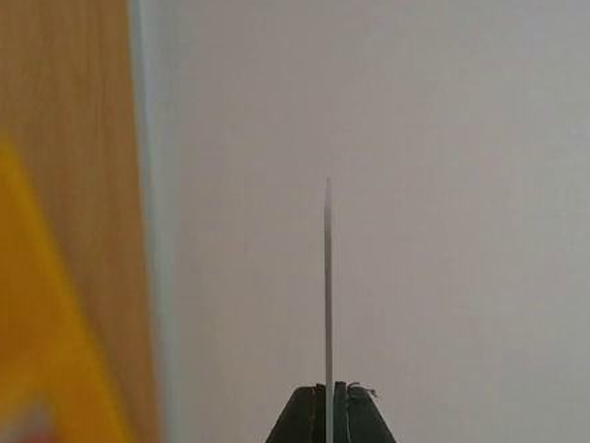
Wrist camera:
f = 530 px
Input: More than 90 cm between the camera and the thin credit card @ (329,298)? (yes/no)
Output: no
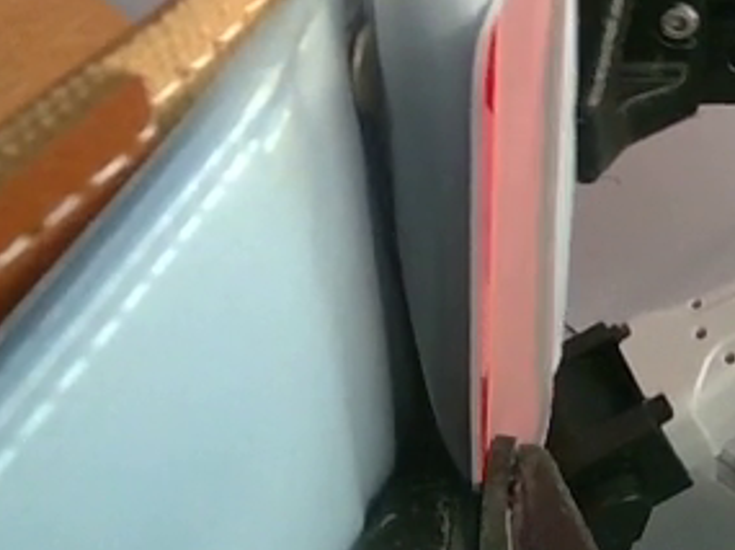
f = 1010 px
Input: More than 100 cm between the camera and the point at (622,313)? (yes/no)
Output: no
